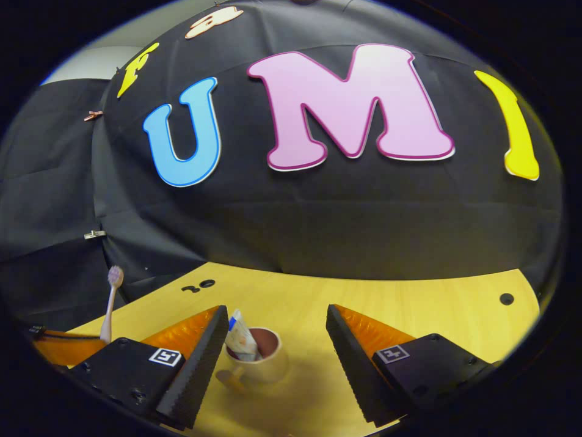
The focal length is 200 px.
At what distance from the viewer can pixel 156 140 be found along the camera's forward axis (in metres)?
0.44

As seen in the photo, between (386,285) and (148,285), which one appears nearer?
(386,285)

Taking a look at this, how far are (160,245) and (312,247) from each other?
559mm

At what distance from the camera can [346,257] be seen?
461 millimetres

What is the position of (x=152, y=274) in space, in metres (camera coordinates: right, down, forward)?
(-0.583, 0.270, 0.651)

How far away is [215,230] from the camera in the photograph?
0.56 m

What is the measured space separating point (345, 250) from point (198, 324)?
399mm

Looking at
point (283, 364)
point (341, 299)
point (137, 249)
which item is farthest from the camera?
point (137, 249)

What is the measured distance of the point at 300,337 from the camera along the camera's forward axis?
310 millimetres

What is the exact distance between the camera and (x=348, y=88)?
280 millimetres

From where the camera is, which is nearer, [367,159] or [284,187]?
[367,159]

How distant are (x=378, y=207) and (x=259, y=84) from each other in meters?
0.39

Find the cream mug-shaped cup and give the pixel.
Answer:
[260, 358]

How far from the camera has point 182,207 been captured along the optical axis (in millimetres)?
554

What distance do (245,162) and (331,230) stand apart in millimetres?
263

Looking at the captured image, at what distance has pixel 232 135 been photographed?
1.320ft

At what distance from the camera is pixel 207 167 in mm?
453

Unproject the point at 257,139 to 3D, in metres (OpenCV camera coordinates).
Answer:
(-0.069, -0.193, 0.389)
